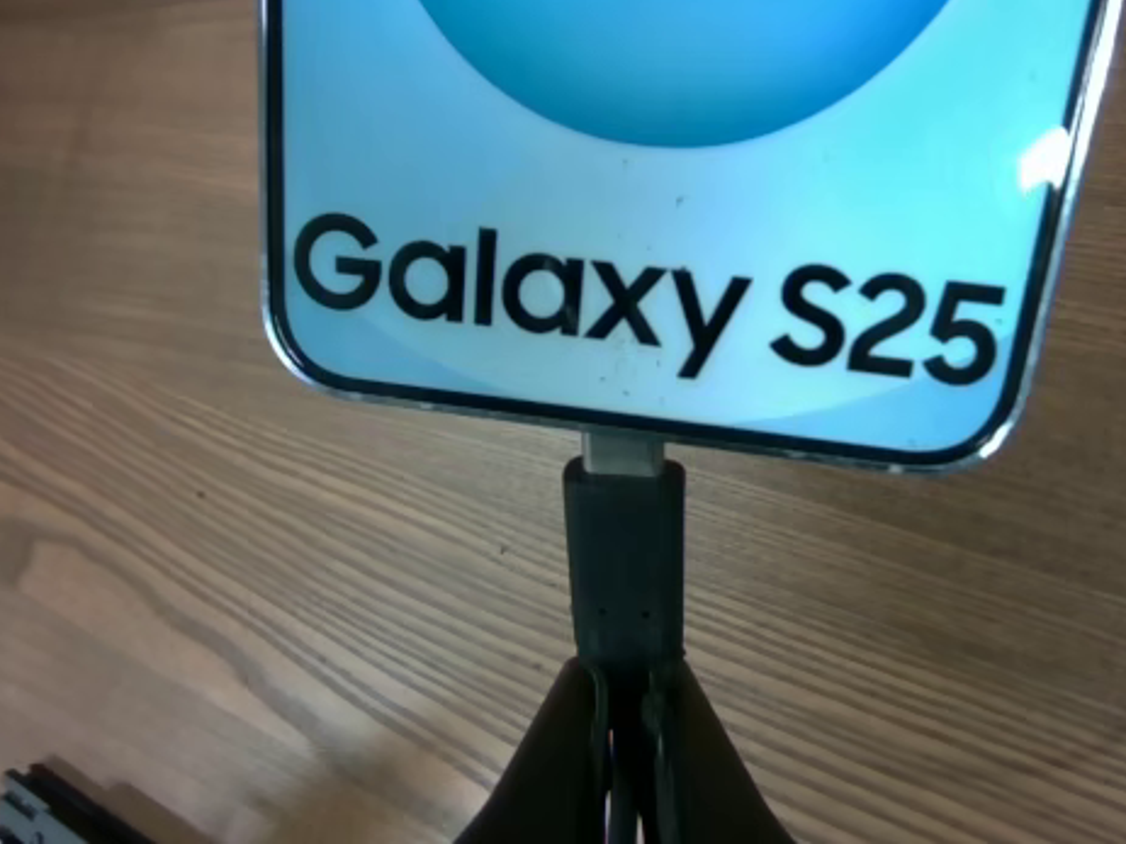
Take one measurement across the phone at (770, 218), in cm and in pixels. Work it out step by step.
True size ≈ 7.0 cm
Opposite edges: (266, 218), (1068, 218)
Size in the image = 1068 - 266 = 802 px
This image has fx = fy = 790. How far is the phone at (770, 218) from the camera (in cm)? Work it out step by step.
Distance from the camera = focal length * true size / size in the image = 790 * 7.0 / 802 = 6.9 cm
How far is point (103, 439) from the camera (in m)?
0.479
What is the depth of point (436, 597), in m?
0.370
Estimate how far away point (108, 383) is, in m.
0.486
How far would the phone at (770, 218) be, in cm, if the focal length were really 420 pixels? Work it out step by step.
Distance from the camera = focal length * true size / size in the image = 420 * 7.0 / 802 = 3.7 cm
